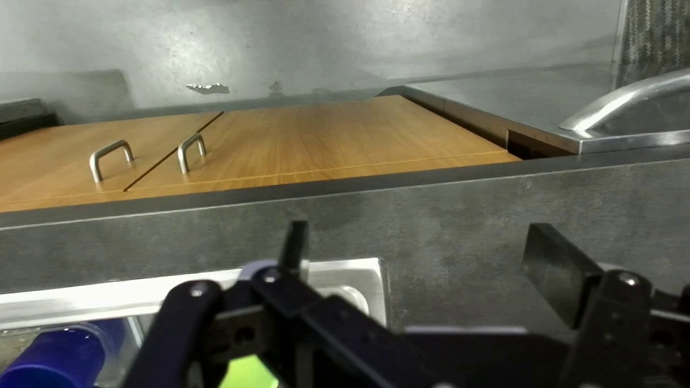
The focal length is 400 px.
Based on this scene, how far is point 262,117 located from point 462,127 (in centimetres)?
46.6

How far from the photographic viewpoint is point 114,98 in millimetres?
1048

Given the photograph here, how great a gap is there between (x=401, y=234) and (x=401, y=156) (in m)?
0.183

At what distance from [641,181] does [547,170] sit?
0.081 meters

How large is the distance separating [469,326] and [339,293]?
5.24 inches

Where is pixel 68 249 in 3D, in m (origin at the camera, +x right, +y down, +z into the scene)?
(-0.225, 0.045, 0.321)

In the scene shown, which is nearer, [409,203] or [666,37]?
[409,203]

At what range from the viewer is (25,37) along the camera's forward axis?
0.984 m

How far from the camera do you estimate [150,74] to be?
103.5 centimetres

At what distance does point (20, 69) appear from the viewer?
100.7cm

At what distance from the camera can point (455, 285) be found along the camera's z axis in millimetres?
358

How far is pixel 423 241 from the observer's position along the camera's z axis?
340 millimetres

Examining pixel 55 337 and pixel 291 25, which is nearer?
pixel 55 337

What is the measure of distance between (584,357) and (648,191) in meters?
0.341

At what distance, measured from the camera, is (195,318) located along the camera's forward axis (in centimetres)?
9.4

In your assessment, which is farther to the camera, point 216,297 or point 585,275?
point 585,275

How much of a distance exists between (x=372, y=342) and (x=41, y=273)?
0.357m

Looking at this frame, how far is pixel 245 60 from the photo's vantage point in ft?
3.424

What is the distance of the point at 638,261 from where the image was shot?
14.28 inches

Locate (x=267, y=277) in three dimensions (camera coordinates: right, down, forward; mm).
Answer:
(-22, 23, 112)

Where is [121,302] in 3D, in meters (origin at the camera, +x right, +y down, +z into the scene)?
(-0.194, 0.094, 0.343)

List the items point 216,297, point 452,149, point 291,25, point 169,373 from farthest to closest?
point 291,25 > point 452,149 > point 216,297 > point 169,373

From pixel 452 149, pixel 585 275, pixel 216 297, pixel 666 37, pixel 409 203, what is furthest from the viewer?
pixel 666 37
